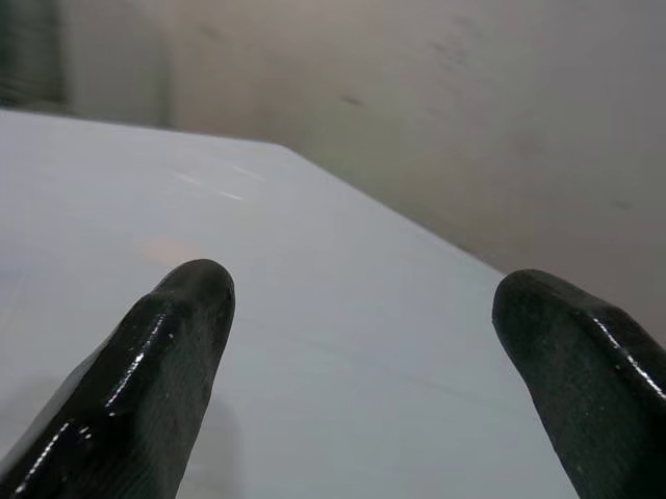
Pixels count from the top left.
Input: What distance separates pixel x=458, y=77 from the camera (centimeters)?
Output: about 81.6 centimeters
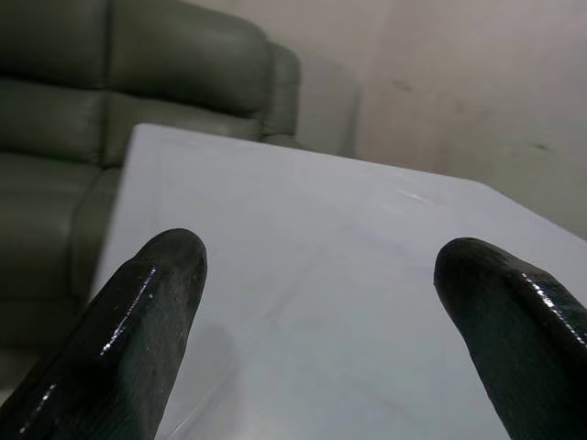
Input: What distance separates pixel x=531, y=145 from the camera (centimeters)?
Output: about 95.1 centimeters
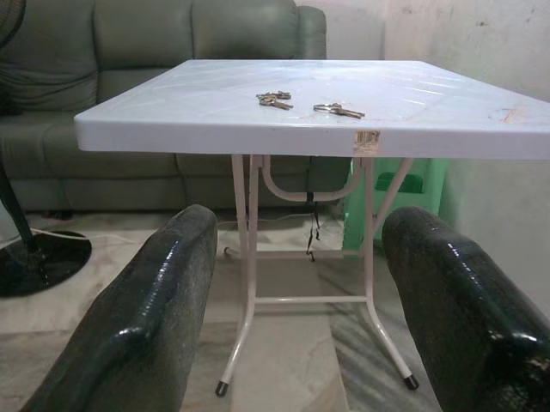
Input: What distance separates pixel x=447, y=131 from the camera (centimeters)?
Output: about 43.5 centimeters
